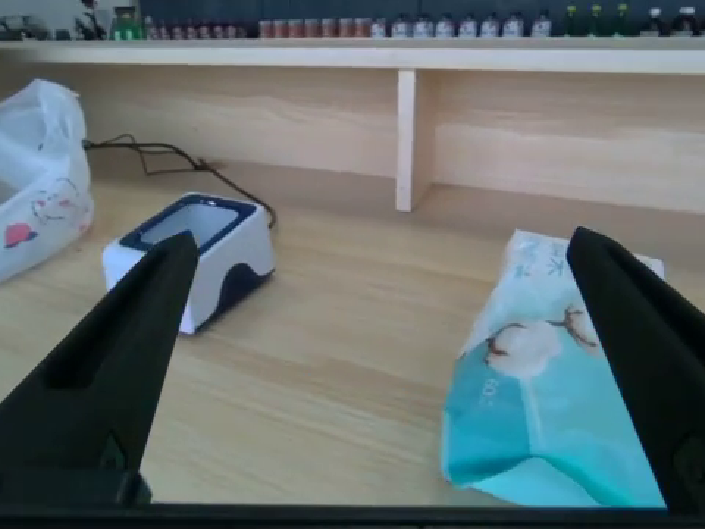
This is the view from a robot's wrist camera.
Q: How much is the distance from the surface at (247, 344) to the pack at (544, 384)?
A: 21.9 centimetres
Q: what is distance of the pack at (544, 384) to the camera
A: 22.8 centimetres
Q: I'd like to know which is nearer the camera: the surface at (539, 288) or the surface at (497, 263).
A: The surface at (539, 288)
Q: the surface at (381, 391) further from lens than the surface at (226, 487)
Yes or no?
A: Yes
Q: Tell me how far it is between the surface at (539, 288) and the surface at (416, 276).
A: 15.1 centimetres
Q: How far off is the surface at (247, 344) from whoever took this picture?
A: 36.4 centimetres
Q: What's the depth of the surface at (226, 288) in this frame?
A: 39.1 centimetres
